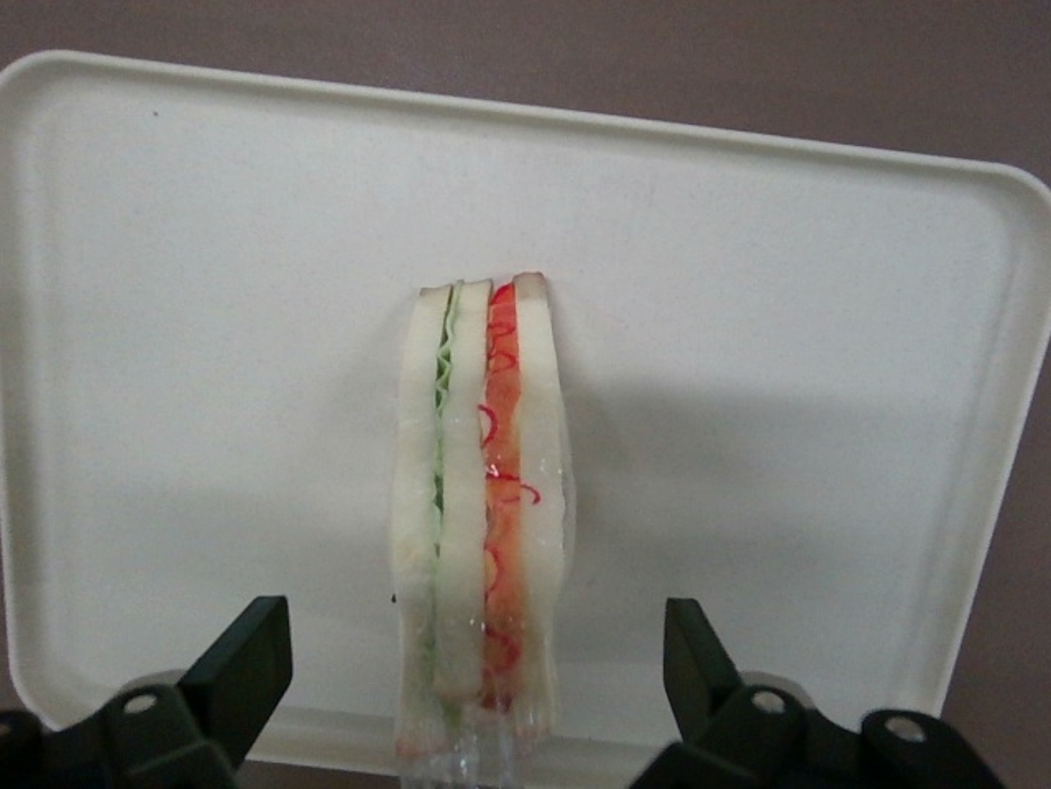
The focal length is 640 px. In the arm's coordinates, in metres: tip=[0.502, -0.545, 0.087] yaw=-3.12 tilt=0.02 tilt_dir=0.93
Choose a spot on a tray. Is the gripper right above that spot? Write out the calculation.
Tray: at (800, 327)
Going straight down, the gripper lands at: (482, 607)
Offset right in the picture ~ 0.111 m
Offset up in the picture ~ 0.064 m
Picture right, in the arm's axes = (cos(yaw), sin(yaw)) = (cos(-3.12), sin(-3.12)) = (-1.000, -0.022)
Picture up, in the arm's axes = (-sin(yaw), cos(yaw)) = (0.022, -1.000)
Move = offset right * picture right + offset up * picture up = 0.111 * (-1.000, -0.022) + 0.064 * (0.022, -1.000) = (-0.110, -0.066) m
Goal = tip + move = (0.502, -0.545) + (-0.110, -0.066) = (0.392, -0.611) m
Length of the move = sqrt((-0.110)**2 + (-0.066)**2) = 0.128 m
Lined up (within 0.02 m)? 0.128 >= 0.02, so no
